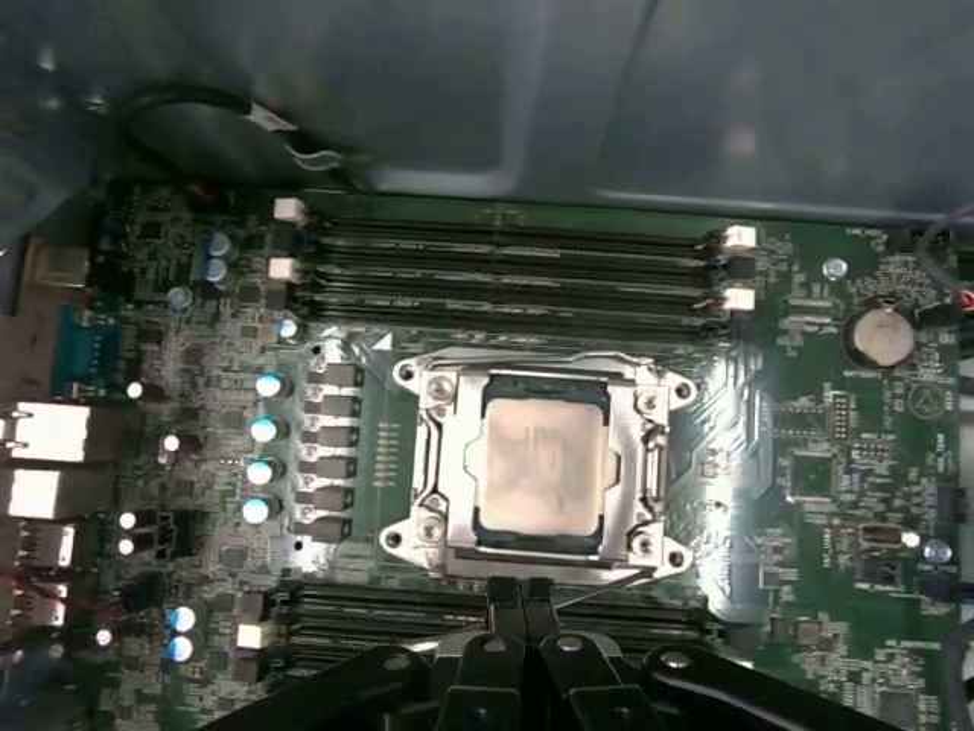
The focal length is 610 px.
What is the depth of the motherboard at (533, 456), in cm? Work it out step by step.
Physical size ≈ 28.3 cm
Opposite edges: (127, 457), (958, 456)
Size in the image = sqrt((958 - 127)^2 + (457 - 456)^2) = 831 px
Depth = focal length * physical size / size in the image = 610 * 28.3 / 831 = 20.8 cm
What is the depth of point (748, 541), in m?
0.20
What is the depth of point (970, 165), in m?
0.17
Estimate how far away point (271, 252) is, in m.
0.20
